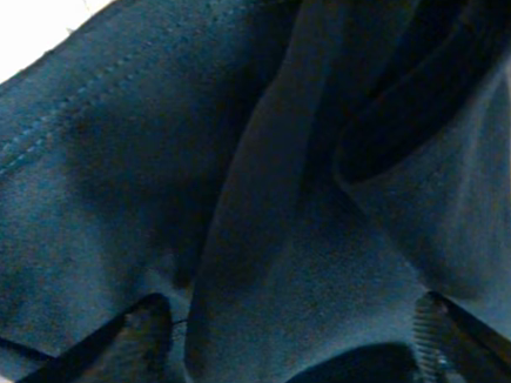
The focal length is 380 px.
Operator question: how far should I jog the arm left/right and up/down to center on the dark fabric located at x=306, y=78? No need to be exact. 0.00 m to the right, 0.06 m up
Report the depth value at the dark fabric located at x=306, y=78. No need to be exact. About 0.08 m
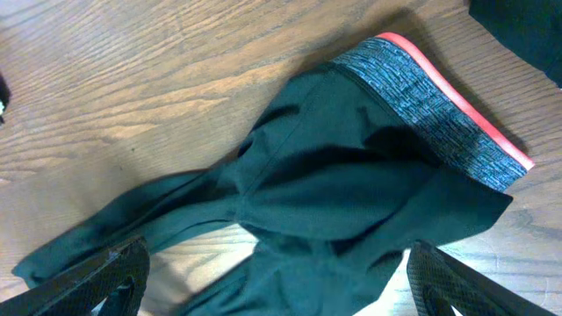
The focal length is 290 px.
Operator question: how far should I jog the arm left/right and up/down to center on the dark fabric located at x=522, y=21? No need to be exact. 0.17 m to the right, 0.08 m up
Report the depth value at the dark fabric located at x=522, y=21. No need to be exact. About 0.20 m
